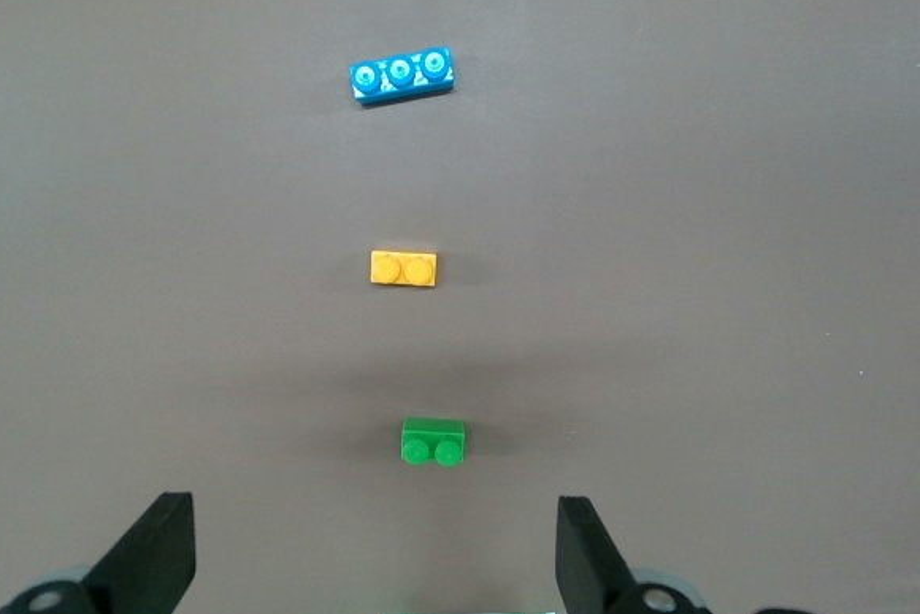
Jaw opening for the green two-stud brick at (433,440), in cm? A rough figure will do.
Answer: 4 centimeters
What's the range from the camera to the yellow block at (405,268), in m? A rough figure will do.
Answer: 0.59 meters
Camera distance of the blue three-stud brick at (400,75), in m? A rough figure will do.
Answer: 0.57 meters
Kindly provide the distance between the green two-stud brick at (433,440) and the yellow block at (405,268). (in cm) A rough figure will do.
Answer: 18 centimeters
